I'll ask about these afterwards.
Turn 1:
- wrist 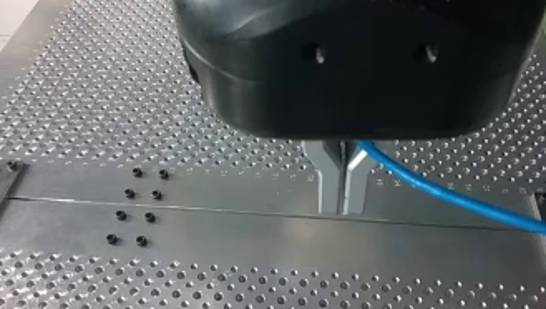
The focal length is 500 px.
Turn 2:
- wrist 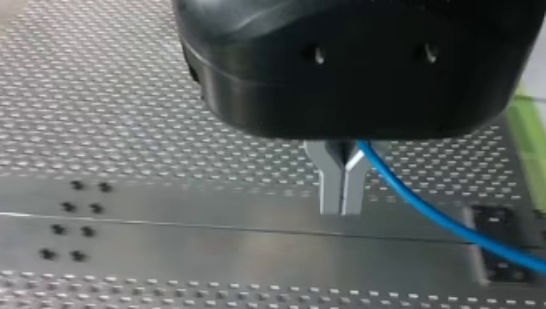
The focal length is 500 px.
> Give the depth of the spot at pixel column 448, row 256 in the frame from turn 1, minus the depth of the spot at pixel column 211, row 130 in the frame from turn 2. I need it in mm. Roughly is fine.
-151 millimetres
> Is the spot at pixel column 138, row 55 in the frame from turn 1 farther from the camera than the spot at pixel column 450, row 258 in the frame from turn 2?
yes
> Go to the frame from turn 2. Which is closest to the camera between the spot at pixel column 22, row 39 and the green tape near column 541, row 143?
the green tape near column 541, row 143
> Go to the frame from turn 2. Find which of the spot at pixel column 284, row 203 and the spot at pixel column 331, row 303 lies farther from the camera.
the spot at pixel column 284, row 203
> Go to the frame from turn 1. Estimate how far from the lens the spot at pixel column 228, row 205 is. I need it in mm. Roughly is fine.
551 millimetres
